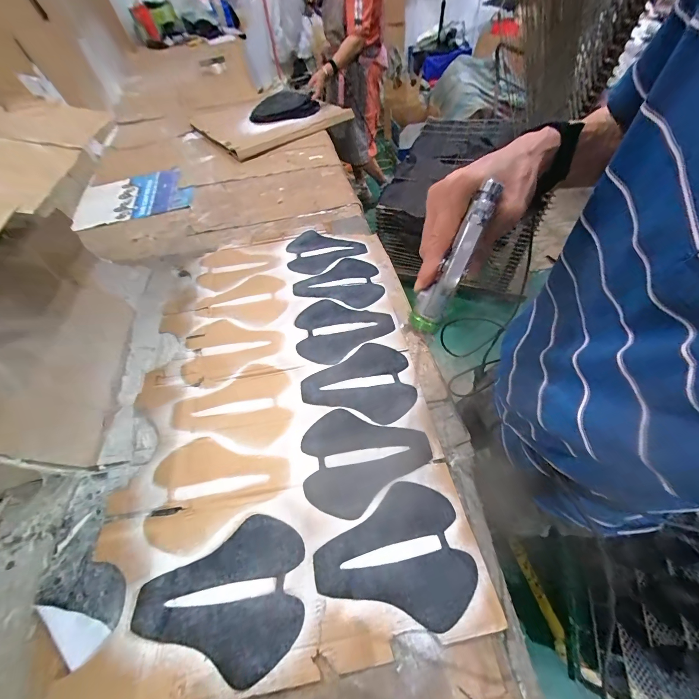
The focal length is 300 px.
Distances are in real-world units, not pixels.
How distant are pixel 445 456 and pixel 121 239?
4.630ft

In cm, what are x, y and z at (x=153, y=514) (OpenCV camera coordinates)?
(-34.1, 28.8, 51.6)

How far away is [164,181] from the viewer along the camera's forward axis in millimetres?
1422

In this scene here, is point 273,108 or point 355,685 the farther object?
point 273,108

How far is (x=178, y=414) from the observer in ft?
2.02

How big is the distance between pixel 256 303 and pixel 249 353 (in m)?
0.17

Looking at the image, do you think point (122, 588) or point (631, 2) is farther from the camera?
point (631, 2)

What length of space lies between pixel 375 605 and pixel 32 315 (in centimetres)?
84.3

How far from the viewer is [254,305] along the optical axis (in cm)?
80.5

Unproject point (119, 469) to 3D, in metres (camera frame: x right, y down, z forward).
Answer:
(-0.440, 0.230, 0.566)

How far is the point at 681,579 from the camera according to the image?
0.58 metres

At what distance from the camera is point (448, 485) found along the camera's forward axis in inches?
21.39

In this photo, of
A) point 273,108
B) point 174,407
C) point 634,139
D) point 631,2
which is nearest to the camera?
point 634,139

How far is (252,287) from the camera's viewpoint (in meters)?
0.85

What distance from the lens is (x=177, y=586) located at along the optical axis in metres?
0.45

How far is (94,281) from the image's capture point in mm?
744

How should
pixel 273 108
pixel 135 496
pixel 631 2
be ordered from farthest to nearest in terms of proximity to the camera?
pixel 273 108 > pixel 631 2 > pixel 135 496

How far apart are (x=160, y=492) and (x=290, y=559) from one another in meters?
0.27

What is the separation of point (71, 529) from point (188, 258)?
2.801 feet

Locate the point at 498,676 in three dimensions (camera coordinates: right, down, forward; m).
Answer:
(0.201, 0.441, 0.400)

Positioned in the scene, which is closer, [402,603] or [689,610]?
[402,603]

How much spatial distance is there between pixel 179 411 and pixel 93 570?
0.890 ft

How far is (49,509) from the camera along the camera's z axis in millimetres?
537
